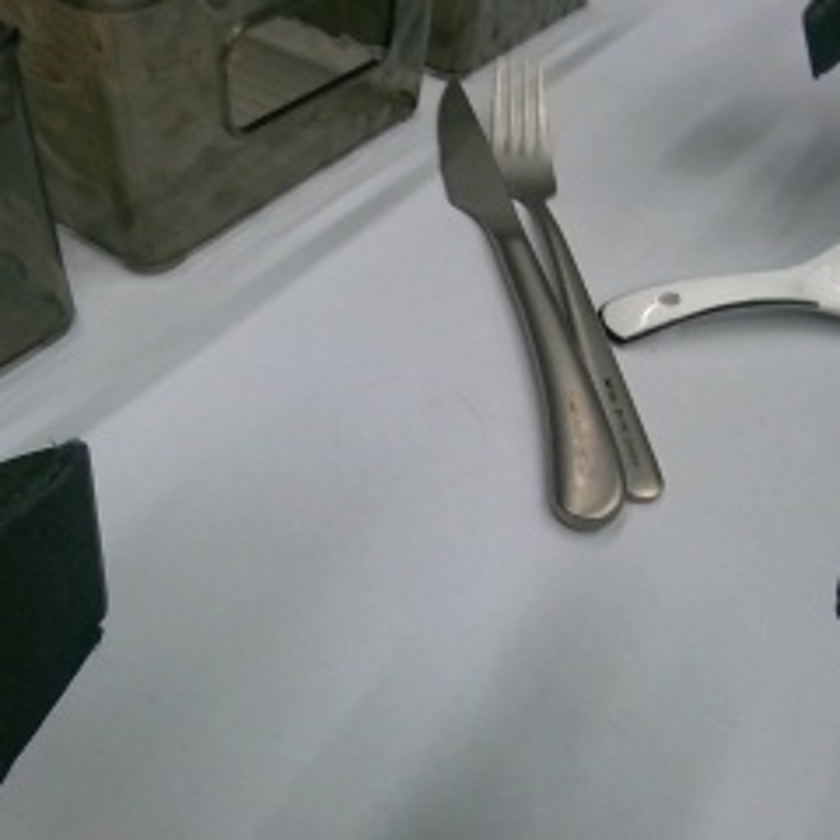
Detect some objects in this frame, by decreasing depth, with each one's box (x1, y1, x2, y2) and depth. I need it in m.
- silver fork: [490, 56, 665, 500], 0.303 m
- silver knife: [438, 80, 623, 528], 0.190 m

